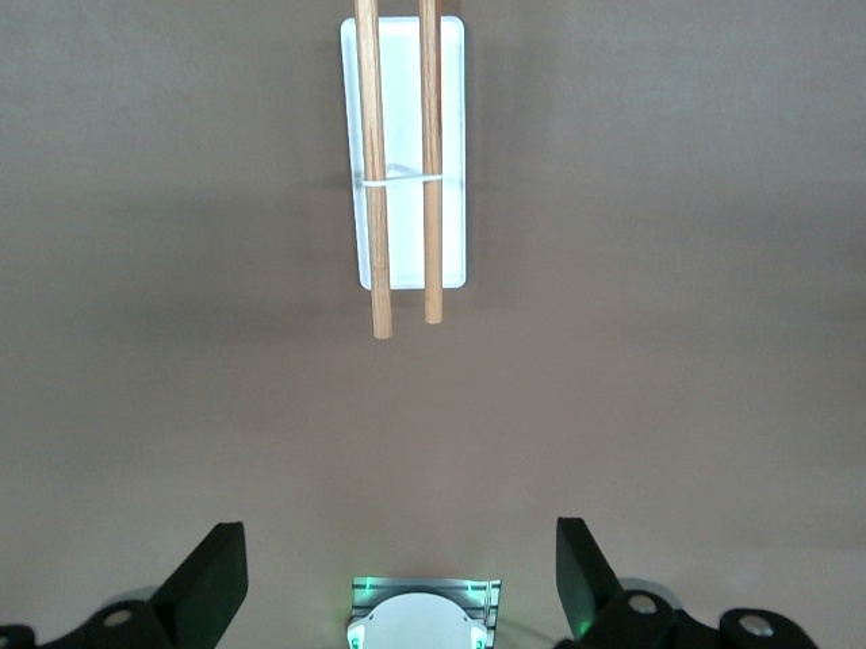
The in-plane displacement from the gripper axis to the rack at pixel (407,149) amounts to 0.6 inches to the left and 7.8 inches up.
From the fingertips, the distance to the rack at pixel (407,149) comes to 14.9 inches.
